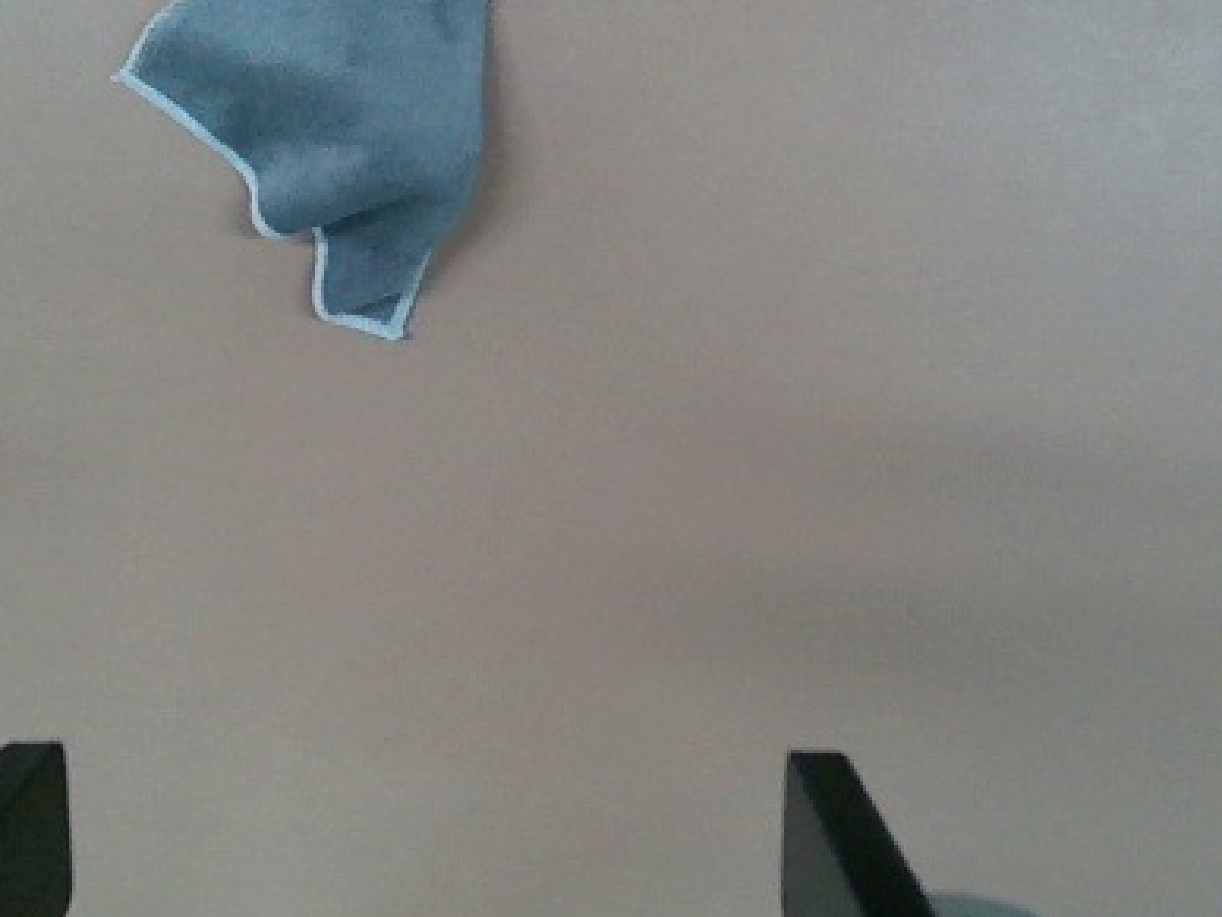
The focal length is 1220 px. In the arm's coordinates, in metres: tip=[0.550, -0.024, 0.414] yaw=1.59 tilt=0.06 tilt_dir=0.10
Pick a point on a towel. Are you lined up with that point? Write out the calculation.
Towel: pixel (316, 58)
Spot straight below the gripper: (482, 306)
Error right in the picture: about -0.070 m
Error up in the picture: about 0.114 m
Picture right, in the arm's axes = (cos(yaw), sin(yaw)) = (cos(1.59), sin(1.59)) = (-0.019, 1.000)
Picture up, in the arm's axes = (-sin(yaw), cos(yaw)) = (-1.000, -0.019)
Move = error right * picture right + error up * picture up = -0.070 * (-0.019, 1.000) + 0.114 * (-1.000, -0.019) = (-0.113, -0.072) m
Target = tip + move = (0.550, -0.024) + (-0.113, -0.072) = (0.437, -0.096) m
Length of the move = sqrt((-0.113)^2 + (-0.072)^2) = 0.134 m
Lined up (within 0.02 m)? 0.134 >= 0.02, so no
